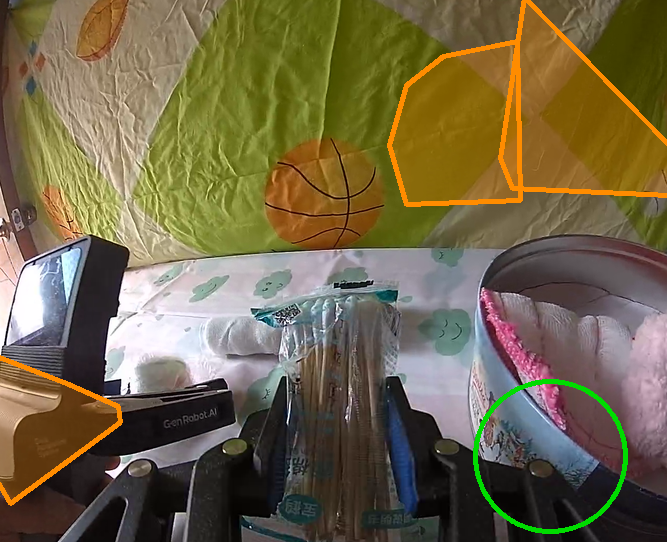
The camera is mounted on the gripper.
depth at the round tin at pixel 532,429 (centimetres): 9.6
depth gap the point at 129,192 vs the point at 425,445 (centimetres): 34.9
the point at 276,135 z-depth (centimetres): 34.1
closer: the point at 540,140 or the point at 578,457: point at 578,457
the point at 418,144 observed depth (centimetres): 31.9
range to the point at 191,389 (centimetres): 15.1
